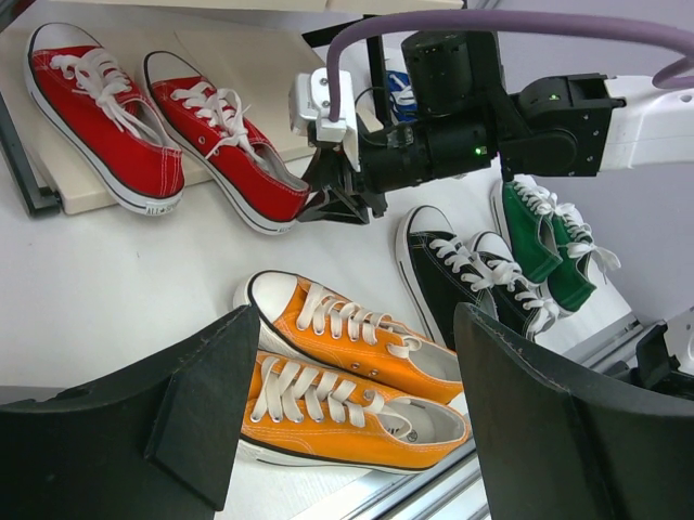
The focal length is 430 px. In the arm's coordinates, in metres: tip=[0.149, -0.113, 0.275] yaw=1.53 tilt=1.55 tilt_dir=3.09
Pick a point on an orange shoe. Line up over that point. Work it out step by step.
Orange shoe: pixel (311, 416)
Going straight down, the gripper lands at: (217, 471)
Error right in the picture: about 0.057 m
Error up in the picture: about 0.035 m
Picture right, in the arm's axes = (cos(yaw), sin(yaw)) = (cos(1.53), sin(1.53)) = (0.041, 0.999)
Picture up, in the arm's axes = (-sin(yaw), cos(yaw)) = (-0.999, 0.041)
Move = error right * picture right + error up * picture up = 0.057 * (0.041, 0.999) + 0.035 * (-0.999, 0.041) = (-0.033, 0.058) m
Goal = tip + move = (0.149, -0.113) + (-0.033, 0.058) = (0.116, -0.055) m
Length of the move = sqrt((-0.033)^2 + 0.058^2) = 0.067 m
Lined up before the move (within 0.02 m)? 0.067 >= 0.02, so no
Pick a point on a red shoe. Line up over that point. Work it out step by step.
Red shoe: pixel (268, 197)
Going straight down, the gripper lands at: (217, 471)
Error right in the picture: about -0.011 m, ignoring height (the point only appears right of the landing spot because of the viewpoint)
Error up in the picture: about 0.240 m
Picture right, in the arm's axes = (cos(yaw), sin(yaw)) = (cos(1.53), sin(1.53)) = (0.041, 0.999)
Picture up, in the arm's axes = (-sin(yaw), cos(yaw)) = (-0.999, 0.041)
Move = error right * picture right + error up * picture up = -0.011 * (0.041, 0.999) + 0.240 * (-0.999, 0.041) = (-0.240, -0.001) m
Goal = tip + move = (0.149, -0.113) + (-0.240, -0.001) = (-0.091, -0.114) m
Length of the move = sqrt((-0.240)^2 + (-0.001)^2) = 0.240 m
Lined up before the move (within 0.02 m)? 0.240 >= 0.02, so no
